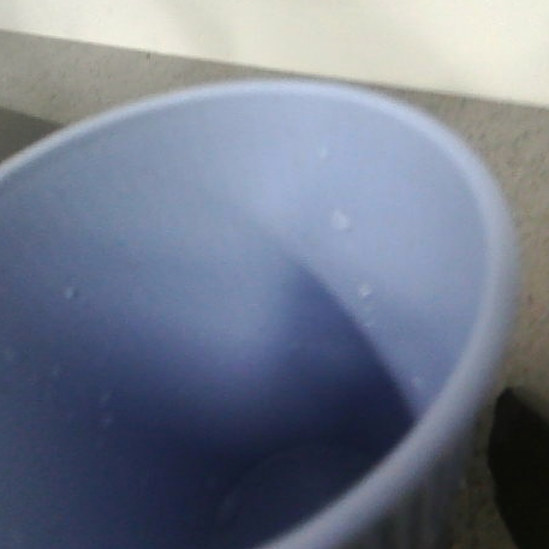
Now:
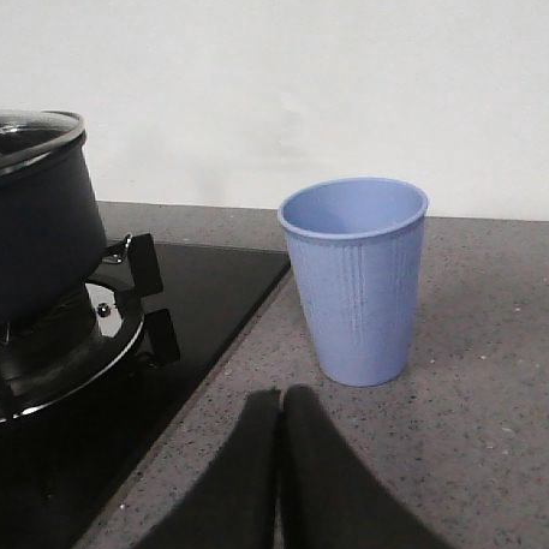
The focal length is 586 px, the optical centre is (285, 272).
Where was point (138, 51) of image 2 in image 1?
out of view
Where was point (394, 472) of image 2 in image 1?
out of view
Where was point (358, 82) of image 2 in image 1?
out of view
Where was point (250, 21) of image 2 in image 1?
out of view
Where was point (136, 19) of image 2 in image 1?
out of view
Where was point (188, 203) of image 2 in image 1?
[188, 52]
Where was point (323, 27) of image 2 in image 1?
out of view
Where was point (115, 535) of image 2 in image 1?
out of view
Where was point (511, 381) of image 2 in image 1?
out of view
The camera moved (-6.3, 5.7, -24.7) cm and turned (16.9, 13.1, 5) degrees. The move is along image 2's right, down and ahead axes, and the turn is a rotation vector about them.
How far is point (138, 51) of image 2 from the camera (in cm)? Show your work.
Match in image 1: out of view, so can't triangulate
Depth: about 59.1 cm
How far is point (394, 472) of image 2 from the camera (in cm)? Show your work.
Match in image 1: out of view, so can't triangulate
Depth: about 29.1 cm
